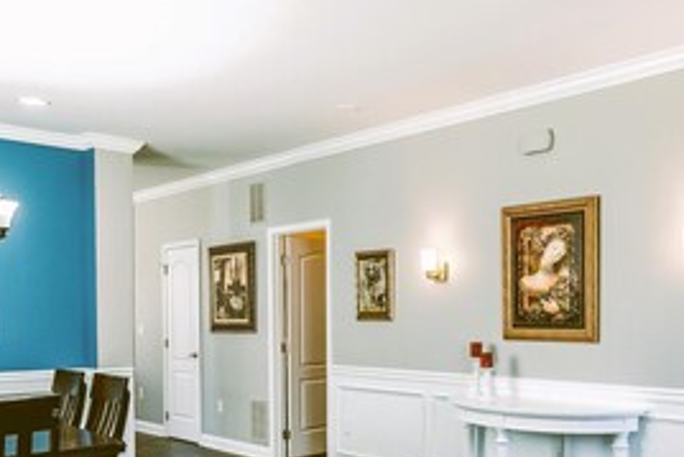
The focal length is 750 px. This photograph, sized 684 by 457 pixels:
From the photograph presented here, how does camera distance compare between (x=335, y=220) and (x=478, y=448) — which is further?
(x=335, y=220)

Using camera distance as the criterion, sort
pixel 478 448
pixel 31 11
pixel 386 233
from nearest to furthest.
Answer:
pixel 31 11 < pixel 478 448 < pixel 386 233

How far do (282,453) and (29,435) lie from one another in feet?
12.9

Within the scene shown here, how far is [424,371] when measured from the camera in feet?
17.6

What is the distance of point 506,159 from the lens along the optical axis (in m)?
4.94

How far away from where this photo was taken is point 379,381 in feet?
18.8

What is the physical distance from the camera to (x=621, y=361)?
410cm

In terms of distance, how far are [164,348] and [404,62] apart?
5202 mm

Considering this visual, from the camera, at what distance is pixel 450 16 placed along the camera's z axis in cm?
372

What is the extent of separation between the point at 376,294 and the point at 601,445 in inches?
88.3

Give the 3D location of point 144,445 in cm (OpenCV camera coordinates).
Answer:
(-194, 221, 786)

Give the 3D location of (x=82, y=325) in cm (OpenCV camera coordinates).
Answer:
(-201, 81, 644)

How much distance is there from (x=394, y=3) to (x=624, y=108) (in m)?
1.53

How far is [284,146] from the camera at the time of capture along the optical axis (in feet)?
21.8

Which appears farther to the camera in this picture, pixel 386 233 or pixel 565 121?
pixel 386 233

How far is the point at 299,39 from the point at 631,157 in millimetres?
1920

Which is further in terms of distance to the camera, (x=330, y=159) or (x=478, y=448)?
(x=330, y=159)

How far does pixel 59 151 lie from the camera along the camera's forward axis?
655cm

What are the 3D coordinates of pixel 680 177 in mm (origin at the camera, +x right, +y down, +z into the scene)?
(1840, -285, 3905)

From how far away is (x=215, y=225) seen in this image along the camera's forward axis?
7703 mm

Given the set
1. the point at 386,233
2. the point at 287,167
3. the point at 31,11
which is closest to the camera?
the point at 31,11

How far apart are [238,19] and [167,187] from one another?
4743 mm

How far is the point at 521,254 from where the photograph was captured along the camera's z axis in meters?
4.74
